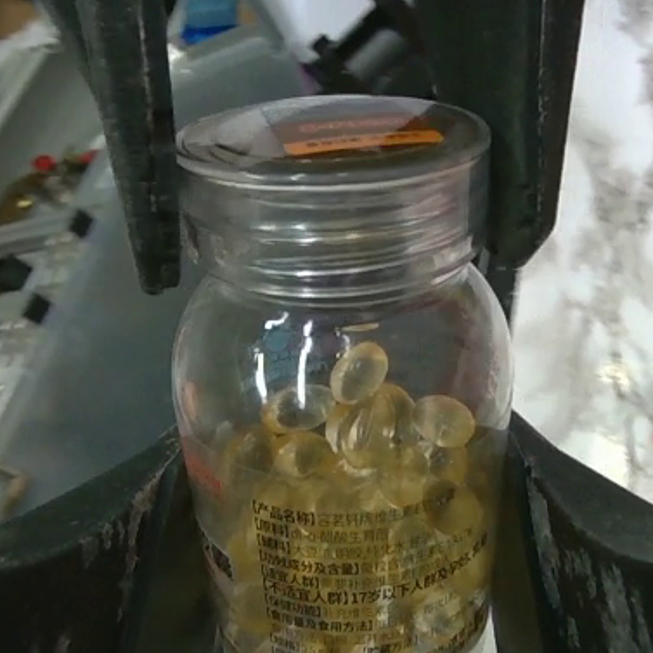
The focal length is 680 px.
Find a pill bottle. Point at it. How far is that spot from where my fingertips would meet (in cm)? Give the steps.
Where the fingertips would meet: pixel (357, 409), depth ≈ 14.9 cm
Pill bottle: pixel (343, 357), depth ≈ 8.3 cm
Forward = object depth - fingertip depth = 8.3 - 14.9 = -6.6 cm
Right of the fingertips ≈ 0.1 cm
Down from the fingertips ≈ -1.5 cm
Distance = sqrt(forward^2 + right^2 + down^2) = sqrt((-6.6)^2 + 0.1^2 + (-1.5)^2) = 6.8 cm
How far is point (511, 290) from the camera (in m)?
0.448
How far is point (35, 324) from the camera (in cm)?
75.0
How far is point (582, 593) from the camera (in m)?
0.068
